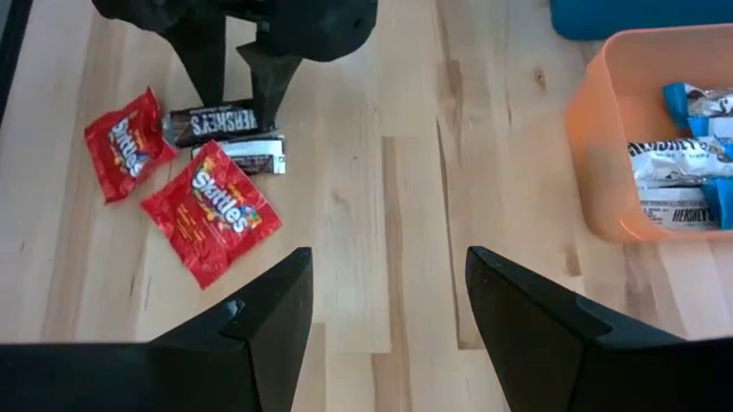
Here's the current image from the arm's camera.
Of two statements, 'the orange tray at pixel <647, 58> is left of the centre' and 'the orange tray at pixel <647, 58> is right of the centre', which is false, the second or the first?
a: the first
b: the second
a: the first
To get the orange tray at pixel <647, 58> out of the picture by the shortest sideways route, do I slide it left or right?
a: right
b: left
a: right
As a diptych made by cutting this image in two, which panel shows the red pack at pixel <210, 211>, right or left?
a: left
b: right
a: left
